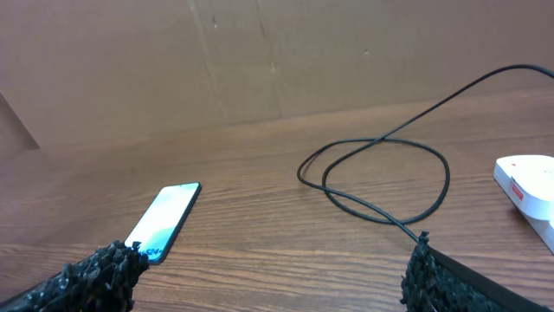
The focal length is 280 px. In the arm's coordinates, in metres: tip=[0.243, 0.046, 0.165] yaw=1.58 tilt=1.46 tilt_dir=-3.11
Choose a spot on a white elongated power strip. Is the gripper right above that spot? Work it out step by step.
White elongated power strip: pixel (531, 199)
Spot straight below the gripper: below the picture
Offset right in the picture ~ 0.206 m
Offset up in the picture ~ 0.130 m
Picture right, in the arm's axes = (cos(yaw), sin(yaw)) = (cos(1.58), sin(1.58)) = (-0.009, 1.000)
Picture up, in the arm's axes = (-sin(yaw), cos(yaw)) = (-1.000, -0.009)
Move = offset right * picture right + offset up * picture up = 0.206 * (-0.009, 1.000) + 0.130 * (-1.000, -0.009) = (-0.132, 0.205) m
Goal = tip + move = (0.243, 0.046) + (-0.132, 0.205) = (0.111, 0.251) m
Distance to move = sqrt((-0.132)**2 + 0.205**2) = 0.244 m
Lined up (within 0.02 m)? 0.244 >= 0.02, so no
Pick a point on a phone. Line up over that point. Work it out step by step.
Phone: pixel (158, 226)
Spot straight below the gripper: below the picture
Offset right in the picture ~ -0.208 m
Offset up in the picture ~ 0.227 m
Picture right, in the arm's axes = (cos(yaw), sin(yaw)) = (cos(1.58), sin(1.58)) = (-0.009, 1.000)
Picture up, in the arm's axes = (-sin(yaw), cos(yaw)) = (-1.000, -0.009)
Move = offset right * picture right + offset up * picture up = -0.208 * (-0.009, 1.000) + 0.227 * (-1.000, -0.009) = (-0.225, -0.210) m
Goal = tip + move = (0.243, 0.046) + (-0.225, -0.210) = (0.018, -0.164) m
Distance to move = sqrt((-0.225)**2 + (-0.210)**2) = 0.308 m
Lined up before the move (within 0.02 m)? 0.308 >= 0.02, so no
